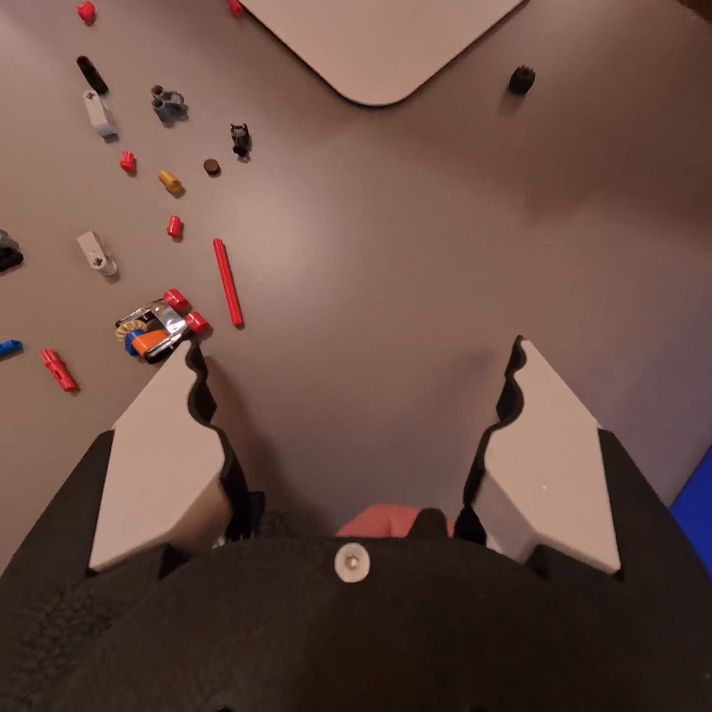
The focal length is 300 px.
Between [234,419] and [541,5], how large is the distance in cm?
31.3

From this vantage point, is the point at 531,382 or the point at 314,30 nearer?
the point at 531,382

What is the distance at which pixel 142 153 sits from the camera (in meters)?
0.17

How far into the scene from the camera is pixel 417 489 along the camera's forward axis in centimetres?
14.2

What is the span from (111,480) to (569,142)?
259 mm

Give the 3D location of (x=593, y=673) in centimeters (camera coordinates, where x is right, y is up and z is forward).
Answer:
(3.1, -4.1, 3.9)

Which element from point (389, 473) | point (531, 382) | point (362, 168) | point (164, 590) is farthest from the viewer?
point (362, 168)

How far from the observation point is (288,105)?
17.4 cm

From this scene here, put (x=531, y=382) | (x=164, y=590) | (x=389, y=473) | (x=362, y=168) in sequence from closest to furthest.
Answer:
(x=164, y=590) < (x=531, y=382) < (x=389, y=473) < (x=362, y=168)

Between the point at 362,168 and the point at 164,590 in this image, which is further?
the point at 362,168

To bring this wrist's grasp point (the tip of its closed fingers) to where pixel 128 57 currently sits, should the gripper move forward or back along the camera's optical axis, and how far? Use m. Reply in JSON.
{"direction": "forward", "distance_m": 0.023}

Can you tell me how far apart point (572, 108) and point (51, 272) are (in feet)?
1.00

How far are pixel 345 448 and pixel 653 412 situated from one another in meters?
0.16

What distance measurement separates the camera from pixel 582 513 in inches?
2.39

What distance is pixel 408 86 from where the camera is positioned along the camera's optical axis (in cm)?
17.4

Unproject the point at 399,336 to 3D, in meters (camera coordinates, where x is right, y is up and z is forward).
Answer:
(0.023, 0.010, 0.154)

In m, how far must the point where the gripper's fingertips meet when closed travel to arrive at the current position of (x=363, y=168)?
0.09

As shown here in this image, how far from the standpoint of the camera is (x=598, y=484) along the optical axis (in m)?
0.07

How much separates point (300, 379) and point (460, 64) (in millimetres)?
213

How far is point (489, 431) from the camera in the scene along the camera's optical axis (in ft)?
0.26

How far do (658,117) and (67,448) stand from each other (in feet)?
1.21

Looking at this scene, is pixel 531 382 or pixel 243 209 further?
pixel 243 209

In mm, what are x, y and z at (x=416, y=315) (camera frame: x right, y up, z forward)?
(32, 21, 156)

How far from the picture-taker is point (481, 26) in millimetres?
182

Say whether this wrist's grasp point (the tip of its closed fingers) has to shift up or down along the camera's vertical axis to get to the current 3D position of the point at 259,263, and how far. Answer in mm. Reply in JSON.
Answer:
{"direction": "up", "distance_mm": 34}

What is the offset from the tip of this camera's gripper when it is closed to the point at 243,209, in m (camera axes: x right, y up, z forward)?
(-0.062, 0.065, 0.010)

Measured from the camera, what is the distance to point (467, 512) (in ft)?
0.46
